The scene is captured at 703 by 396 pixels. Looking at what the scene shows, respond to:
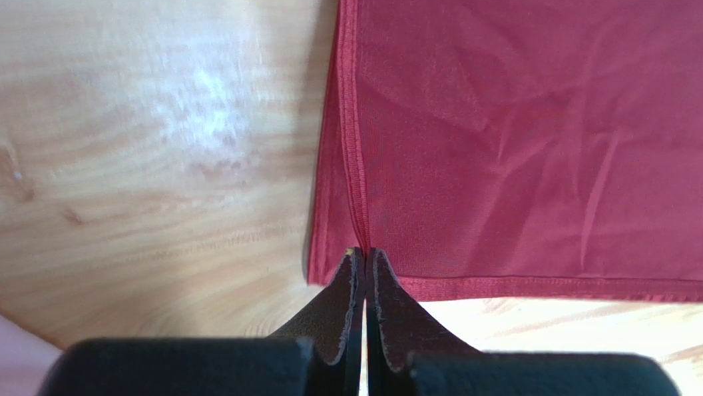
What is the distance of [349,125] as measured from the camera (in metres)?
0.20

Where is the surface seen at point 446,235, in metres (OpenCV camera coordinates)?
(0.049, 0.019, 0.219)

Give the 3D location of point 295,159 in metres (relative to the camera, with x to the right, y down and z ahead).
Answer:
(-0.025, -0.018, 0.201)

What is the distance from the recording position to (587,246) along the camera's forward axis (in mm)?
242

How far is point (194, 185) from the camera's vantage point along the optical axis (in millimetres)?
199

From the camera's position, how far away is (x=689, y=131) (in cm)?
22.6

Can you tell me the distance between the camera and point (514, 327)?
0.27 meters

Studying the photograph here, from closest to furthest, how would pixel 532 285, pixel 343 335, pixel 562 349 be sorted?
1. pixel 343 335
2. pixel 532 285
3. pixel 562 349

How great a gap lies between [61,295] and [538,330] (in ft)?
0.89

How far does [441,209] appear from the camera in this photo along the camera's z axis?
214 millimetres

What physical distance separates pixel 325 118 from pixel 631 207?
18.0cm

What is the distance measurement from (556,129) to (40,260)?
0.26 meters

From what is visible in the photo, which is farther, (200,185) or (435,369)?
(200,185)

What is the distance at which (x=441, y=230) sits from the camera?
0.22 meters

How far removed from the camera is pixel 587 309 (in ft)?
0.89

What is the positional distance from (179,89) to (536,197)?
0.18 m

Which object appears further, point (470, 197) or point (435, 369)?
point (470, 197)

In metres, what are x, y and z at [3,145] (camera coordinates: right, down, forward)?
(-0.141, -0.021, 0.180)

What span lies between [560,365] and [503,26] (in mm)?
191

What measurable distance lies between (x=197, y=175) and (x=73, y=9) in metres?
0.08

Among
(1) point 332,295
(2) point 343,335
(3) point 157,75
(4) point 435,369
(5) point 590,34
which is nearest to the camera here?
(4) point 435,369

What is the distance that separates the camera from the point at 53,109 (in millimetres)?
177

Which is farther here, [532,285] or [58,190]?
[532,285]
